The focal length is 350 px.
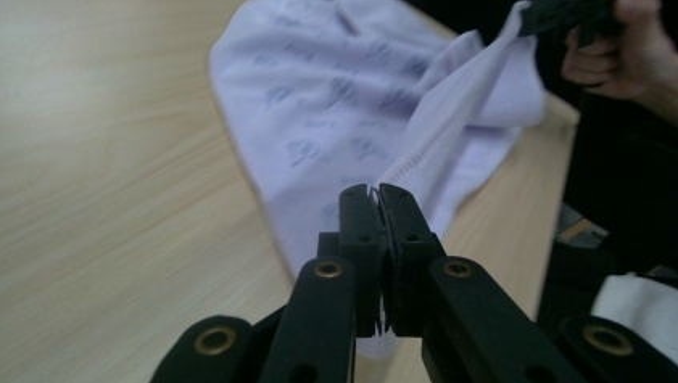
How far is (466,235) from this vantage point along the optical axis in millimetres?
241

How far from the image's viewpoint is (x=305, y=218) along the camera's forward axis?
203 mm

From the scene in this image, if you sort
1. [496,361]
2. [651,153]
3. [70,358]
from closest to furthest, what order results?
[496,361] < [70,358] < [651,153]

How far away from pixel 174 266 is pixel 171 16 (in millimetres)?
218

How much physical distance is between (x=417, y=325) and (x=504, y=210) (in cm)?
22.7

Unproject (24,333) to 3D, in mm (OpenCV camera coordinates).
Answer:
(-112, 51, 125)

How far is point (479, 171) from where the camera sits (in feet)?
0.933

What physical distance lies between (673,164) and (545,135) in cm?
19.0

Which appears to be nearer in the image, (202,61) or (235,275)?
(235,275)

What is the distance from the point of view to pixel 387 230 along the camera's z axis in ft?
0.294

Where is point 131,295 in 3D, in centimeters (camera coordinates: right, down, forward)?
(-8.7, 4.3, 14.5)

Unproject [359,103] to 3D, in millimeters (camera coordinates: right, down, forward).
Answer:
(17, -72, 286)

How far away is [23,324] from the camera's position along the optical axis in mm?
126

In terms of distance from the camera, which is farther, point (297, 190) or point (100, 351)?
point (297, 190)

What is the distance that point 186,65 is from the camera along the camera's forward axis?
0.808 ft

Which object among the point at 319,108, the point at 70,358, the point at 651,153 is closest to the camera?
the point at 70,358

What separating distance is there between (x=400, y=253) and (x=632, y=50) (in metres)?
0.395

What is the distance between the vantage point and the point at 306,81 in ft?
0.909

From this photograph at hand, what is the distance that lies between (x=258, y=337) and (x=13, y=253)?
0.456ft

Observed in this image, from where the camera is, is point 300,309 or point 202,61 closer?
point 300,309

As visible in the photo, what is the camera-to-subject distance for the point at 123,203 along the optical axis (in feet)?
0.546

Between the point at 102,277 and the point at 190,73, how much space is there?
15.3 cm

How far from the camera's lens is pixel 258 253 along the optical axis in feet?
0.597
